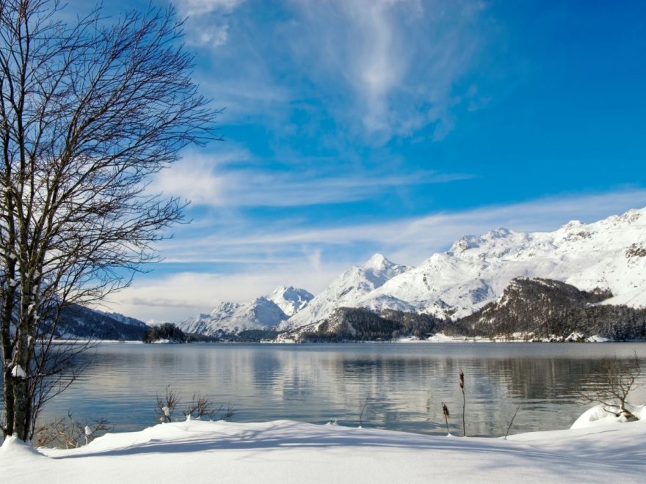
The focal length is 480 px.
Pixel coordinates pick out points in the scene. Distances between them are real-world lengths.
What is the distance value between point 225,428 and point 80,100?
21.8ft

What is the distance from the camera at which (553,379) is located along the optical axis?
2322 inches

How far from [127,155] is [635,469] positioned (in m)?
9.37

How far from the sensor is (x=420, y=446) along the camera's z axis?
7.59m

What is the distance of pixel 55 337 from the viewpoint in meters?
10.6

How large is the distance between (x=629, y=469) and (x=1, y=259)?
10.8 m

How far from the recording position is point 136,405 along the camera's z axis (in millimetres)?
39416

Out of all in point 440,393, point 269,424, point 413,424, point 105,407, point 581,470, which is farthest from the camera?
point 440,393

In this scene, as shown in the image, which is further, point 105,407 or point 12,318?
point 105,407

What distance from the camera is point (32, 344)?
8.29 metres

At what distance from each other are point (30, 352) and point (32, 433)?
8.12 feet

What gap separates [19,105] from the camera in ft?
27.2

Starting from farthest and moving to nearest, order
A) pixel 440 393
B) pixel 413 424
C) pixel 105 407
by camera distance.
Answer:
1. pixel 440 393
2. pixel 105 407
3. pixel 413 424

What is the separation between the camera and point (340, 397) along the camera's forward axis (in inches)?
1787

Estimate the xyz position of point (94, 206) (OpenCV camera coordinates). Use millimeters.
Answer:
(-4120, -641, 8605)

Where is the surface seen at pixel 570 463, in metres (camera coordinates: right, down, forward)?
(3.28, 2.94, 6.48)

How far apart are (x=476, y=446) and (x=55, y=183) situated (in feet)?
28.4

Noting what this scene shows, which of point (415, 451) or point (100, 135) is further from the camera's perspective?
point (100, 135)

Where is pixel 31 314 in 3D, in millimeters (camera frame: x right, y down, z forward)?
(-5040, 1262, 8222)

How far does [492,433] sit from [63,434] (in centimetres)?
2264

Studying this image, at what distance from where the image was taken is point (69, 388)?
4943cm

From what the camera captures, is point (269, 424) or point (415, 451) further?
point (269, 424)

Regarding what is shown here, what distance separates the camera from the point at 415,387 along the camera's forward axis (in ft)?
172
